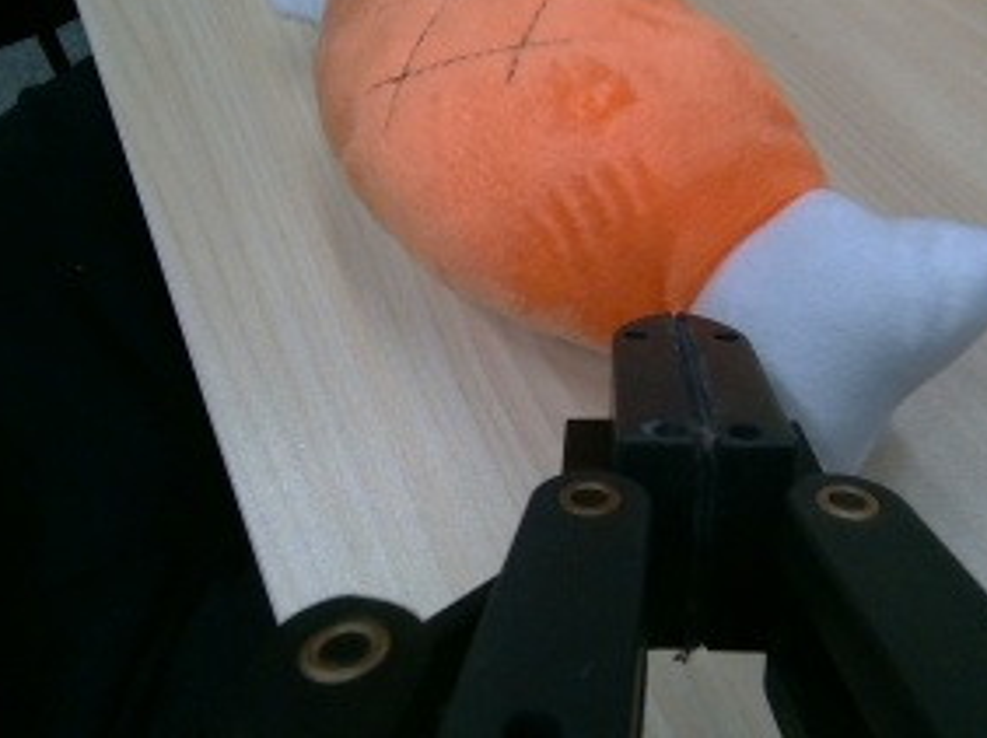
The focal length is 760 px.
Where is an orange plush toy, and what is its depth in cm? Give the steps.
Pixel: (568, 145)
Edges: (504, 313), (720, 29)
Size in pixels = √((720 - 504)² + (313 - 29)²) = 357 px
Real size ≈ 6.1 cm
Depth = focal length · real size / size in pixels = 760 · 6.1 / 357 = 13.0 cm
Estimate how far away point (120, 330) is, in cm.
28.8
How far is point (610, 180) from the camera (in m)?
0.12
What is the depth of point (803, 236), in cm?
11.5
